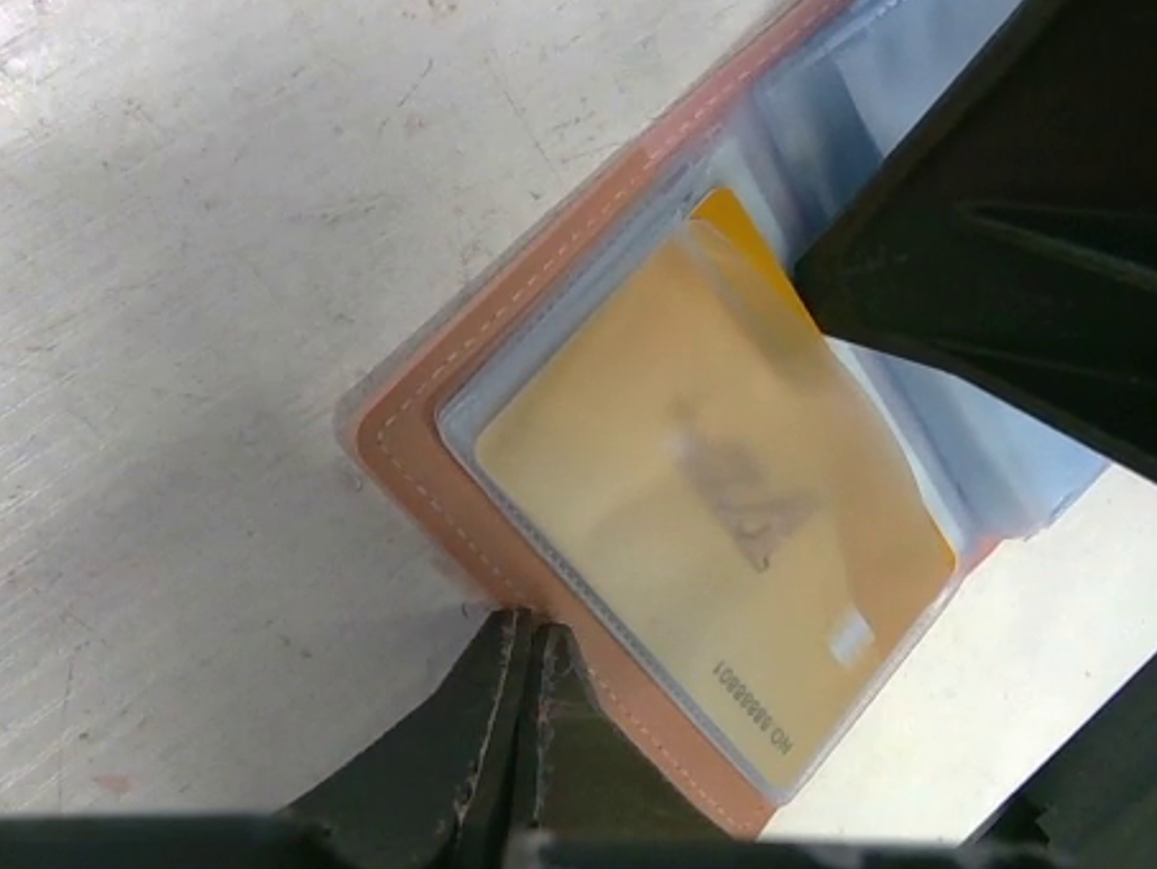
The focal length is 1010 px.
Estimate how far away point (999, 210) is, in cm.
11.6
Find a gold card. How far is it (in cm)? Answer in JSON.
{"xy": [698, 453], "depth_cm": 15.2}
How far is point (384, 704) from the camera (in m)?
0.15
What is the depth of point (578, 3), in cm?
13.2
